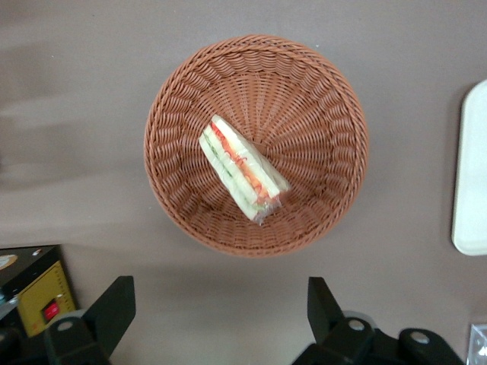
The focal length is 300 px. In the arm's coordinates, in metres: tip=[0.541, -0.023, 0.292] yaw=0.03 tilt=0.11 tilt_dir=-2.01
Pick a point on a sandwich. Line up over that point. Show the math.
Sandwich: at (241, 168)
Spot straight below the gripper: (241, 190)
Gap right in the image: about 0.000 m
Gap up in the image: about 0.022 m
Image right, in the arm's axes = (cos(yaw), sin(yaw)) = (cos(0.03), sin(0.03)) = (1.000, 0.030)
Image up, in the arm's axes = (-sin(yaw), cos(yaw)) = (-0.030, 1.000)
Move = gap right * image right + gap up * image up = 0.000 * (1.000, 0.030) + 0.022 * (-0.030, 1.000) = (-0.001, 0.022) m
Goal = tip + move = (0.541, -0.023) + (-0.001, 0.022) = (0.540, -0.001) m
Length of the move = sqrt((-0.001)^2 + 0.022^2) = 0.022 m
Already lined up (within 0.02 m)? 0.022 >= 0.02, so no
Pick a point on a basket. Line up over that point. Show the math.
Basket: at (319, 99)
Spot straight below the gripper: (241, 190)
Gap right in the image: about 0.101 m
Gap up in the image: about 0.100 m
Image right, in the arm's axes = (cos(yaw), sin(yaw)) = (cos(0.03), sin(0.03)) = (1.000, 0.030)
Image up, in the arm's axes = (-sin(yaw), cos(yaw)) = (-0.030, 1.000)
Move = gap right * image right + gap up * image up = 0.101 * (1.000, 0.030) + 0.100 * (-0.030, 1.000) = (0.098, 0.103) m
Goal = tip + move = (0.541, -0.023) + (0.098, 0.103) = (0.639, 0.080) m
Length of the move = sqrt(0.098^2 + 0.103^2) = 0.142 m
Already lined up (within 0.02 m)? 0.142 >= 0.02, so no
